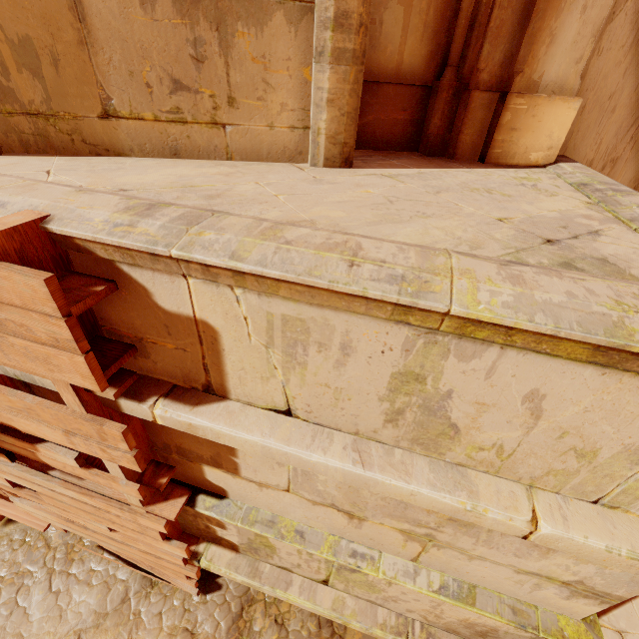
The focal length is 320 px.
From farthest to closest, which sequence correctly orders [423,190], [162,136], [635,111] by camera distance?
1. [635,111]
2. [162,136]
3. [423,190]

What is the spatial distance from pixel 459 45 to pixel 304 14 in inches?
61.0

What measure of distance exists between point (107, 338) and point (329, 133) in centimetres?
202

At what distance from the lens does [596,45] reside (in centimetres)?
293

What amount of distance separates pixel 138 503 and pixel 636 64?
6250mm

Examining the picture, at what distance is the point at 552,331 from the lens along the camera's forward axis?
942 millimetres

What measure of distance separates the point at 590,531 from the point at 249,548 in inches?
102

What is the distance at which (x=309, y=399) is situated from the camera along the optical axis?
1541 millimetres

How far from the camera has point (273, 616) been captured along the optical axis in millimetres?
3424

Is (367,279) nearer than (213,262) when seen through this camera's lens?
Yes

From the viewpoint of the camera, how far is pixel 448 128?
311cm

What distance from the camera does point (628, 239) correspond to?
165 centimetres

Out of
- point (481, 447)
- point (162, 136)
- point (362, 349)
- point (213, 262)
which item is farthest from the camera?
point (162, 136)

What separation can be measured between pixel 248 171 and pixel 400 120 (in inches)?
73.3

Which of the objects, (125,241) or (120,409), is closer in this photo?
(125,241)

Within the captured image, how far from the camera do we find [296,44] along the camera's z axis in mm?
2133

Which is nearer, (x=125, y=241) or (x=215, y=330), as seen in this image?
(x=125, y=241)

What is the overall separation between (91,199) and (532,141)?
3648mm

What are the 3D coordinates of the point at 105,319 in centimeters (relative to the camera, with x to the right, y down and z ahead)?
(-109, 0, 162)

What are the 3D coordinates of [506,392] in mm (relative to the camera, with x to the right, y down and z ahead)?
(700, 274, 1194)

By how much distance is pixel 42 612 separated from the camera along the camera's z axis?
3600 mm

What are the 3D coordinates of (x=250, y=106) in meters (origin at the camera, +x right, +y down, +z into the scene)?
(-0.50, -1.53, 2.30)

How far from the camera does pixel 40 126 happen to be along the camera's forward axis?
218 centimetres
